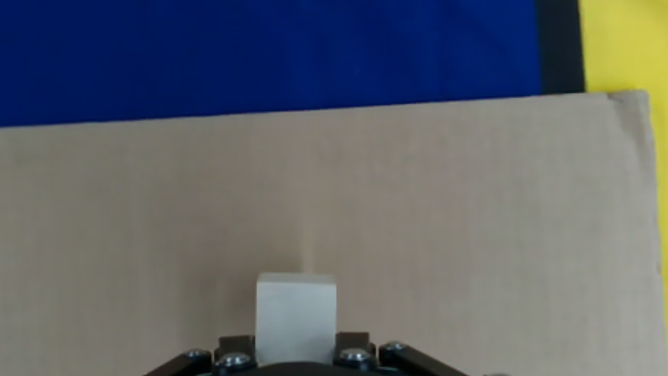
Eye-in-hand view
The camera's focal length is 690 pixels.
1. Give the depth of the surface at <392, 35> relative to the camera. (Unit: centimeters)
The surface at <392, 35> appears at a camera distance of 31.0 cm.
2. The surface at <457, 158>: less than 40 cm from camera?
Yep
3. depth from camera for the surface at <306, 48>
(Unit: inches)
In camera coordinates, the surface at <306, 48> has a depth of 12.2 in.
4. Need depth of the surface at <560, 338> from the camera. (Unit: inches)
The depth of the surface at <560, 338> is 12.2 in.
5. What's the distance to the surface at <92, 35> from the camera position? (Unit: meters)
Along the camera's viewing axis, the surface at <92, 35> is 0.306 m out.
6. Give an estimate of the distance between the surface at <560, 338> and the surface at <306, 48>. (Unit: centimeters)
Straight-line distance, the surface at <560, 338> to the surface at <306, 48>: 17.0 cm.
